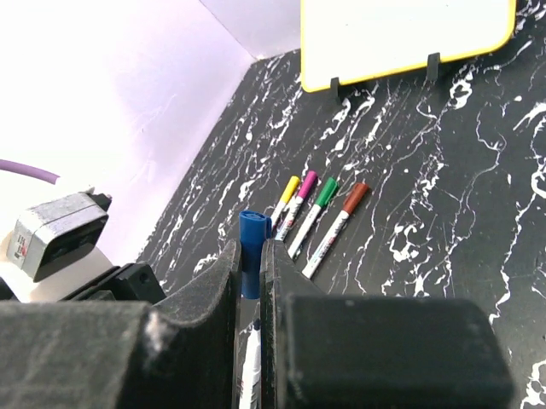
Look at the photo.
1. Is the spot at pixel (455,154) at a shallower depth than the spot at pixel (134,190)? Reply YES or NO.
YES
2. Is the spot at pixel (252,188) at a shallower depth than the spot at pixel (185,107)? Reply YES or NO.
YES
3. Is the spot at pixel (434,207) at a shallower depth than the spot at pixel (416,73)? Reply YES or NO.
YES
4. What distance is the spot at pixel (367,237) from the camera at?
Approximately 37.0 centimeters
